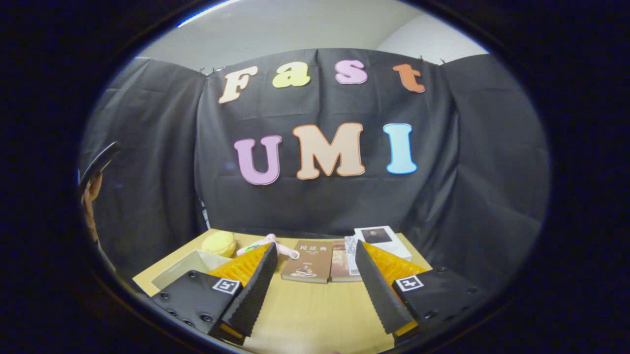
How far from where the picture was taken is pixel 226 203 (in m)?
0.960

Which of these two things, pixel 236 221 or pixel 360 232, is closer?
pixel 360 232

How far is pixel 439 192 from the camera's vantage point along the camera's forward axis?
2.499ft

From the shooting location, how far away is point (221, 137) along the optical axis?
915mm

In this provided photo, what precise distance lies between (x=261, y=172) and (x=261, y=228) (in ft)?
1.373

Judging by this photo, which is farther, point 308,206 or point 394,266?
point 308,206

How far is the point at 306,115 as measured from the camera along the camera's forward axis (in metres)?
0.845

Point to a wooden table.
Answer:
(315, 310)

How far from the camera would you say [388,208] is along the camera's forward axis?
0.836 meters

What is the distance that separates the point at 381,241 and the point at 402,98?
0.903 metres

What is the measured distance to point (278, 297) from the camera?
0.381 m

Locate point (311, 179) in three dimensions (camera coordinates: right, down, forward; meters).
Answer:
(-0.044, -0.023, 0.889)

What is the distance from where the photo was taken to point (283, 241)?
2.494ft

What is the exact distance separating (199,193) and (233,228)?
1.322ft

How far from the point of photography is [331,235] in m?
0.909

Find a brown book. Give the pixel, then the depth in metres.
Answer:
(309, 263), 0.543 metres

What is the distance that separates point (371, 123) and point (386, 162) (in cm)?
26.3

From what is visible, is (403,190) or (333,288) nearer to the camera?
(333,288)

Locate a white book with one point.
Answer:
[384, 241]

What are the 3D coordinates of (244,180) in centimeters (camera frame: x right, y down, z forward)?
(-46.7, -2.2, 93.2)
